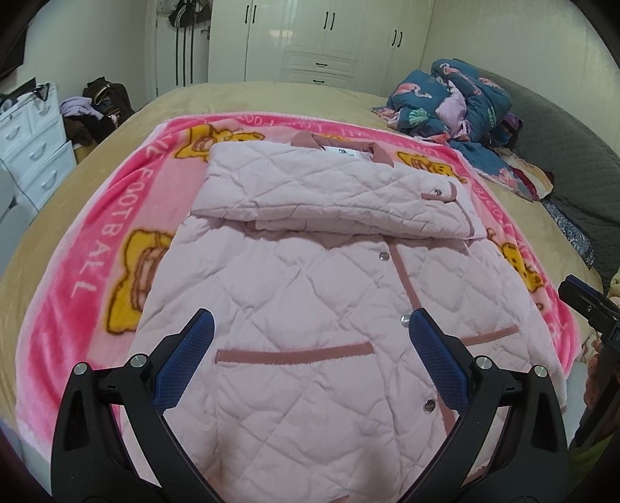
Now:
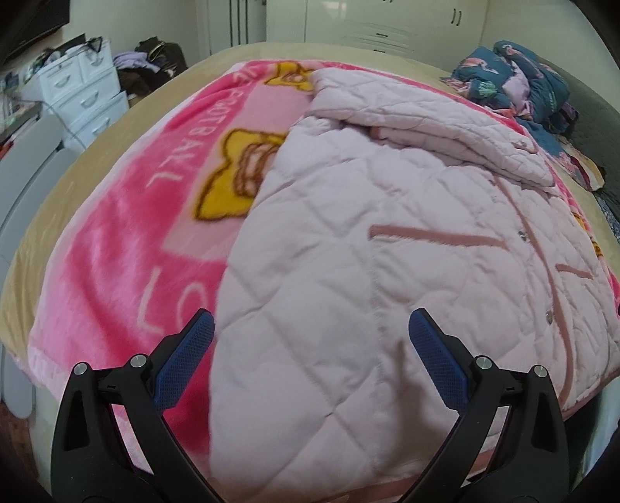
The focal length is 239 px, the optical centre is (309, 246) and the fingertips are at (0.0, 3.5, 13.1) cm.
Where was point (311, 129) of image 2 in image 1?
[189, 235]
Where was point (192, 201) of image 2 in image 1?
[103, 313]
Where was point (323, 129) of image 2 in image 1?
[201, 232]
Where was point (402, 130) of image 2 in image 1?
[278, 220]
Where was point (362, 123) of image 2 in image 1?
[237, 219]
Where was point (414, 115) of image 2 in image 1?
[287, 204]
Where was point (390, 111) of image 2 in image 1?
[263, 203]
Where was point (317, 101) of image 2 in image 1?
[197, 199]
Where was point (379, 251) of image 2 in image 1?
[220, 375]
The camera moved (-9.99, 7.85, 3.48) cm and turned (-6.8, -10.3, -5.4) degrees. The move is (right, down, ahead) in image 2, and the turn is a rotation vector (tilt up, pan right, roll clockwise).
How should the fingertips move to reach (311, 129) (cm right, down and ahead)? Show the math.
Match in image 1: (189, 235)
Lens distortion: too large to triangulate
Depth by eye ≈ 25.5 cm
Right of the camera ≈ 0.2 cm
Down from the camera ≈ -13.7 cm
Offset = (right, down, depth) - fingertips = (0.2, -13.7, 25.5) - (0.0, 3.5, 13.1) = (0.2, -17.2, 12.4) cm
Between the fingers? no
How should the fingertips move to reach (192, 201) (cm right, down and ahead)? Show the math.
Match in image 1: (103, 313)
Lens distortion: too large to triangulate
Depth by eye ≈ 21.4 cm
Right of the camera ≈ -11.7 cm
Down from the camera ≈ -4.5 cm
Offset = (right, down, depth) - fingertips = (-11.7, -4.5, 21.4) - (0.0, 3.5, 13.1) = (-11.7, -8.0, 8.3) cm
Between the fingers? no
